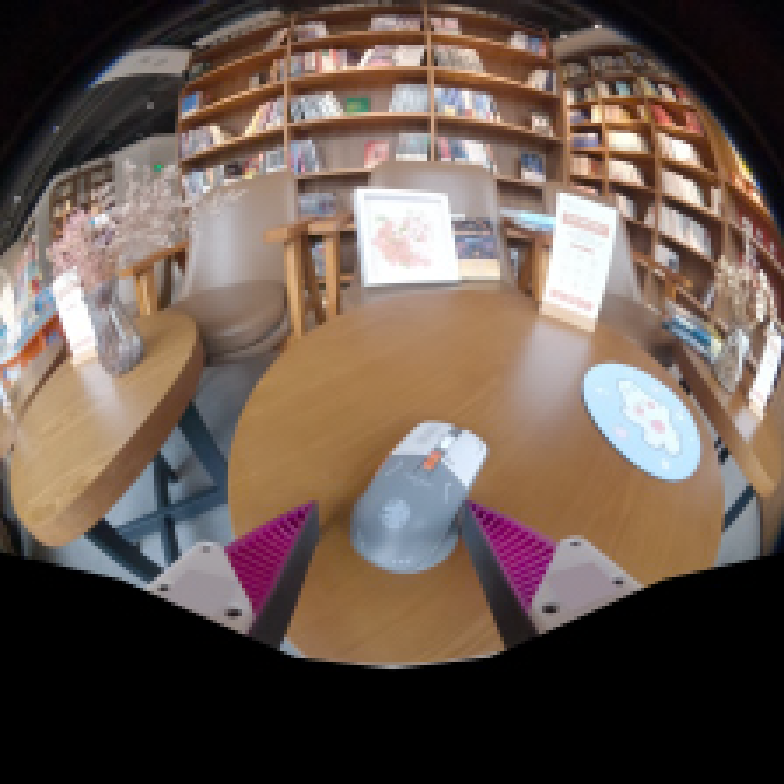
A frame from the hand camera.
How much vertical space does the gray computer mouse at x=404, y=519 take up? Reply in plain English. It's 3.7 cm tall.
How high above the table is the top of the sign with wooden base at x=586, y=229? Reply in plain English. Its top is 20.4 cm up.
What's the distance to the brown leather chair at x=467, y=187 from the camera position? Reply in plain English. It's roughly 84.9 cm from the lens.
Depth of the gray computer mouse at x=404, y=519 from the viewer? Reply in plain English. The depth is 16.6 cm.
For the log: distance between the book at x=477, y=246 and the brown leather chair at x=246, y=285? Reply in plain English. Estimated: 76.0 cm.
